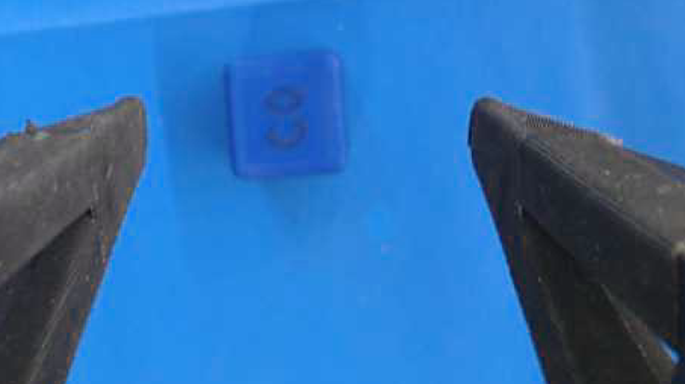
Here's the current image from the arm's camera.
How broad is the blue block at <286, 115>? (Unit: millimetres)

40 mm.

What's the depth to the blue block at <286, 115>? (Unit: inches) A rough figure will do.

13 in.

